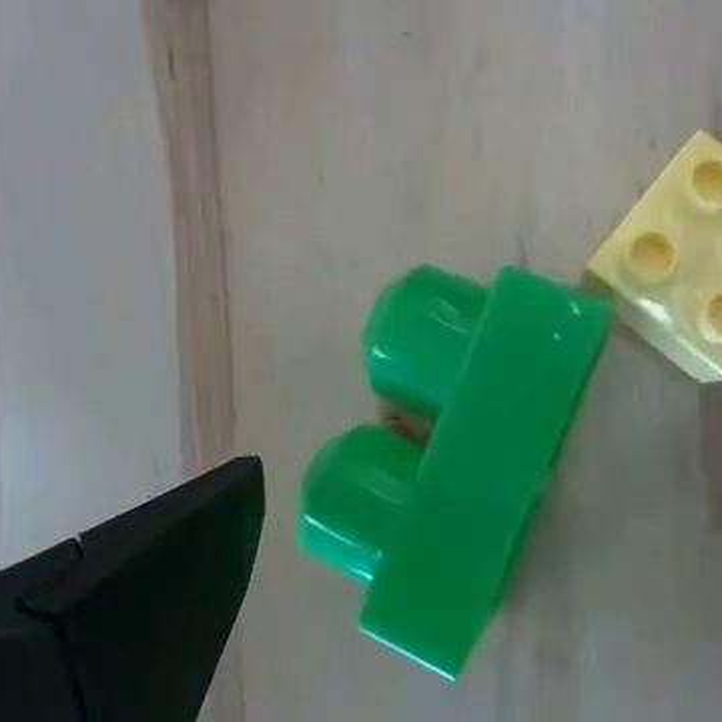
[request] How far is the yellow brick laterally from where the fingertips are in cm?
[reply] right: 3.6
[request] How far past the fingertips, in the pointing direction, is the yellow brick in cm?
[reply] 1.3
